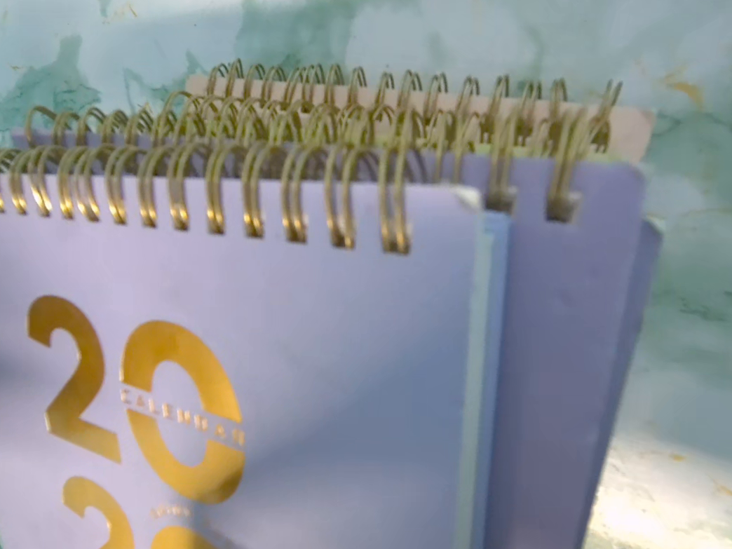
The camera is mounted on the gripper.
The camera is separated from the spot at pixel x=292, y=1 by 16.4 cm.
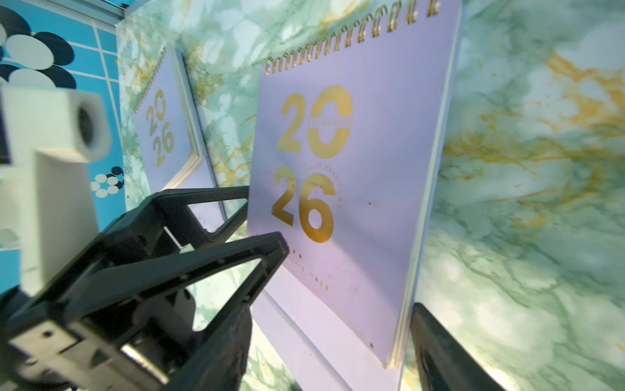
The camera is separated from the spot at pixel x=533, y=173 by 9.9 cm.
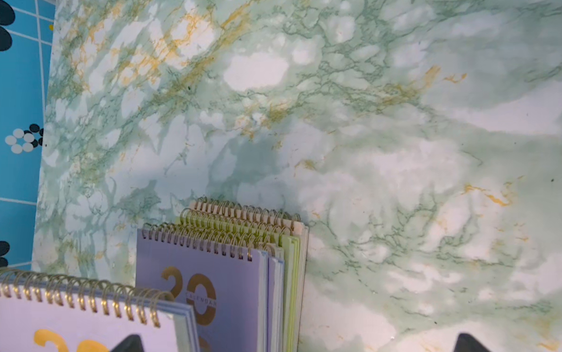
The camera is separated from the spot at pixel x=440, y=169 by 21.3 cm.
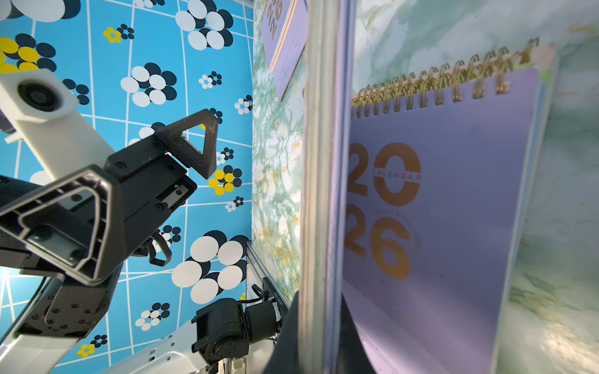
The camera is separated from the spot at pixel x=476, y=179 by 8.7 cm.
